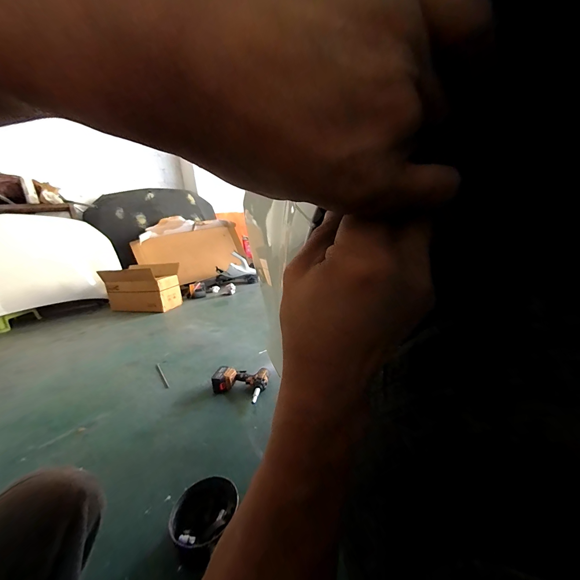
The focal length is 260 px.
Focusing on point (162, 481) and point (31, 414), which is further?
point (31, 414)

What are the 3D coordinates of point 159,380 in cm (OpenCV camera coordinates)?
(-65.1, 44.9, 129.8)

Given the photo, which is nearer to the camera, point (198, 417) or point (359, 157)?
point (359, 157)

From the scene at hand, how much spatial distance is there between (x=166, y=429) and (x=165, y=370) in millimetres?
447

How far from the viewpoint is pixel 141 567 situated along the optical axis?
560 millimetres

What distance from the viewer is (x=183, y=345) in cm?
160.0

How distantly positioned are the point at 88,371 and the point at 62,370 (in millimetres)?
204

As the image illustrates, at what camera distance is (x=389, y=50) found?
0.08 metres

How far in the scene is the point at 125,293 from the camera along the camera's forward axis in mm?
2378

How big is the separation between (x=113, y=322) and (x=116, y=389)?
1.23 m

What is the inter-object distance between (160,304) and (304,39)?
2541mm

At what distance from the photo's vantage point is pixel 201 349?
59.68 inches

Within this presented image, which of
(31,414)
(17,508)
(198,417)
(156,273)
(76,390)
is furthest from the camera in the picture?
(156,273)

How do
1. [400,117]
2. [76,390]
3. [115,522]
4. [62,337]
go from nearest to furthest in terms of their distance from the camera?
[400,117], [115,522], [76,390], [62,337]

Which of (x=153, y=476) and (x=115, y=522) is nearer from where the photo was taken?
(x=115, y=522)

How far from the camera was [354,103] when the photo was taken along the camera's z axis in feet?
0.28

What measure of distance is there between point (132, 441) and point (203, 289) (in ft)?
6.05

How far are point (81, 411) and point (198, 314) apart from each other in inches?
41.76

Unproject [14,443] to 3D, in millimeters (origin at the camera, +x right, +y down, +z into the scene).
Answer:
(-1047, 584, 989)

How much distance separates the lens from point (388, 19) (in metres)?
0.08

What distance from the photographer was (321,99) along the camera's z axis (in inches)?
3.25

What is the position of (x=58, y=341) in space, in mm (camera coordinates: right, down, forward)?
(-1693, 375, 1908)

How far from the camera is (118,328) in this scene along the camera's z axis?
2.07 meters
